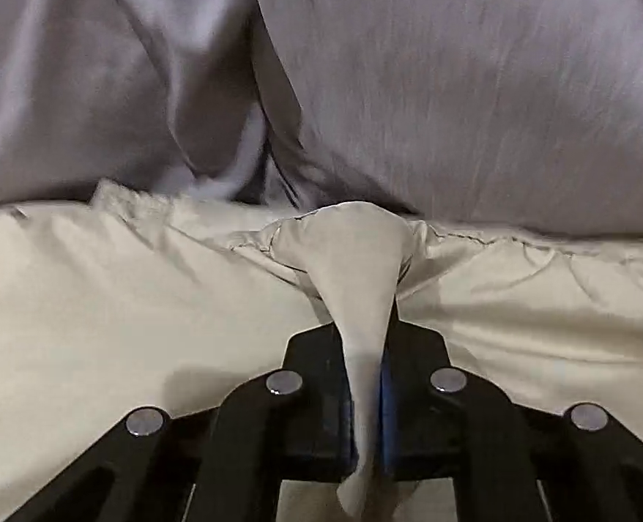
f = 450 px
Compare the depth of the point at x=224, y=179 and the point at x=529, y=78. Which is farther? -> point at x=224, y=179
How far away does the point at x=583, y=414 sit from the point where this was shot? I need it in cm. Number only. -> 7.5
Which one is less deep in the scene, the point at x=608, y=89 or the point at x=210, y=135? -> point at x=608, y=89
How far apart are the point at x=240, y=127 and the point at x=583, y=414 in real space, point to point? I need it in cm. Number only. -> 21.0
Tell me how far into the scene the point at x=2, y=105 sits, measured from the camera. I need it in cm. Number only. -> 19.4
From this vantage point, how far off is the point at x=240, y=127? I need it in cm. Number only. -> 23.2
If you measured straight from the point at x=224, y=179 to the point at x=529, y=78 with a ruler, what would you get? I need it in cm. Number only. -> 17.3
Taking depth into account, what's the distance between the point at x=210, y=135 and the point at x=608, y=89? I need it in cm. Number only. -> 19.0
